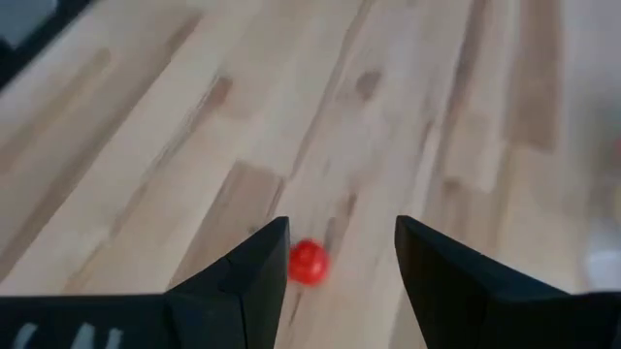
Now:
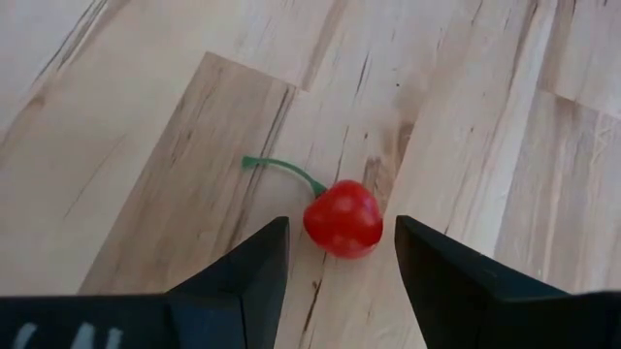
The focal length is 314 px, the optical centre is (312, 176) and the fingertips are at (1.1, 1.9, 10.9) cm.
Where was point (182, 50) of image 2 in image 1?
[223, 158]
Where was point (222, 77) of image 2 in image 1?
[244, 175]
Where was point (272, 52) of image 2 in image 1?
[273, 158]
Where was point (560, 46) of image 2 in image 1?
[446, 147]
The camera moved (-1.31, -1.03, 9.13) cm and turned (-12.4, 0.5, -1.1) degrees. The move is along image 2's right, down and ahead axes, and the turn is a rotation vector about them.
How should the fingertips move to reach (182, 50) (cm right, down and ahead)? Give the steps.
Match in image 1: (223, 158)
Lens distortion: small
Corrected for the turn = (223, 158) rotated by (12.4, -0.5, 1.1) degrees = (218, 86)
Parallax in x = 218 − 182 = 36 px
Pixels from centre = 218 − 312 = -94 px
Depth = (focal length × move right − pixels from centre × move ahead) / parallax = (314 × (-1.31) − (-94) × 9.13) / 36 = (-411.34 − (-858.22)) / 36 = 446.88 / 36 = 12.4 cm
Right of the camera = (x − centre x) × depth / focal length = (182 − 312) × 12.4 / 314 = -5.1 cm
Down from the camera = (y − centre y) × depth / focal length = (50 − 176) × 12.4 / 314 = -5.0 cm
Offset = (right, down, depth) − fingertips = (-5.1, -5.0, 12.4) − (1.1, 1.9, 10.9) = (-6.2, -6.9, 1.5) cm
Is that point where the fingertips would close? no
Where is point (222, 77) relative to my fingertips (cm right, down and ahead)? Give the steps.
Match in image 1: (244, 175)
Lens distortion: small
Corrected for the turn = (244, 175) rotated by (12.4, -0.5, 1.1) degrees = (240, 104)
Parallax in y = 104 − 77 = 27 px
Pixels from centre = 104 − 176 = -72 px
Depth = (focal length × move down − pixels from centre × move ahead) / parallax = (314 × (-1.03) − (-72) × 9.13) / 27 = (-323.42 − (-657.36)) / 27 = 333.94 / 27 = 12.4 cm
Right of the camera = (x − centre x) × depth / focal length = (222 − 312) × 12.4 / 314 = -3.6 cm
Down from the camera = (y − centre y) × depth / focal length = (77 − 176) × 12.4 / 314 = -3.9 cm
Offset = (right, down, depth) − fingertips = (-3.6, -3.9, 12.4) − (1.1, 1.9, 10.9) = (-4.7, -5.8, 1.5) cm
Is that point where the fingertips would close? no
